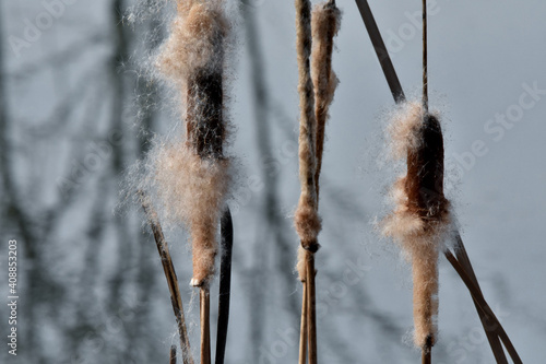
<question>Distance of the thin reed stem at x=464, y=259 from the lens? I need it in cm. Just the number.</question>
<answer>60.6</answer>
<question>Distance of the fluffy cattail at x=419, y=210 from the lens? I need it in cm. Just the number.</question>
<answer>57.0</answer>
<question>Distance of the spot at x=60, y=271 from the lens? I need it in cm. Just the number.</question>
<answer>90.9</answer>
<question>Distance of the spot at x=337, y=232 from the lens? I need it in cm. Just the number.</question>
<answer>86.8</answer>
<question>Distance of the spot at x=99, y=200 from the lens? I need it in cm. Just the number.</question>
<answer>90.7</answer>
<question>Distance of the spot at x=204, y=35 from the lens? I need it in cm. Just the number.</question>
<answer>56.8</answer>
